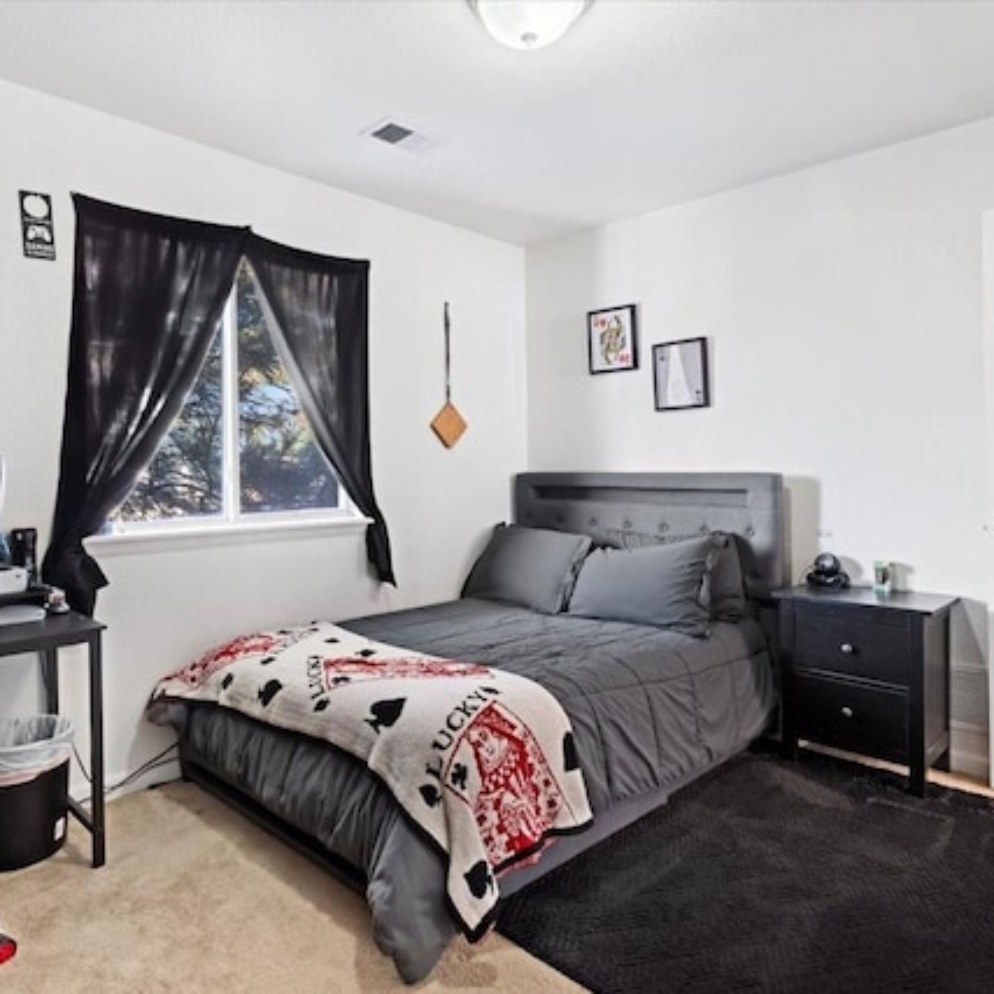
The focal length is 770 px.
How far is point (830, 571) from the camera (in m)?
3.172
